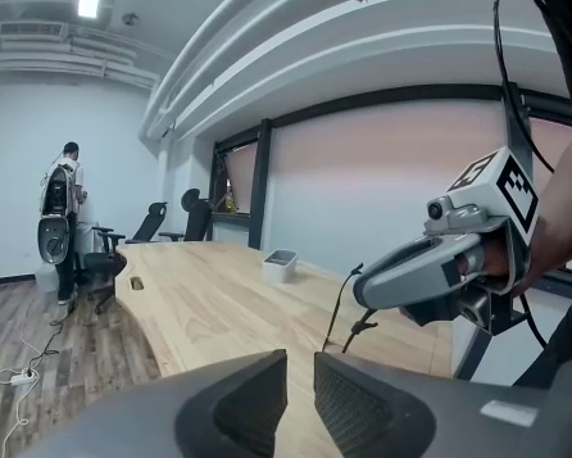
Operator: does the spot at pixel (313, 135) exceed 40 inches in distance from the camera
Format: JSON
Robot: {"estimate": true}
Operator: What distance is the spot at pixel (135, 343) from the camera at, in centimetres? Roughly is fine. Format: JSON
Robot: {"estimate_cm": 111}
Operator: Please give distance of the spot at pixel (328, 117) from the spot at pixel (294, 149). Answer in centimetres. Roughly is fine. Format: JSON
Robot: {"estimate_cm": 38}
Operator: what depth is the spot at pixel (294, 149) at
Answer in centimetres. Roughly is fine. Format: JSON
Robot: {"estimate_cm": 158}
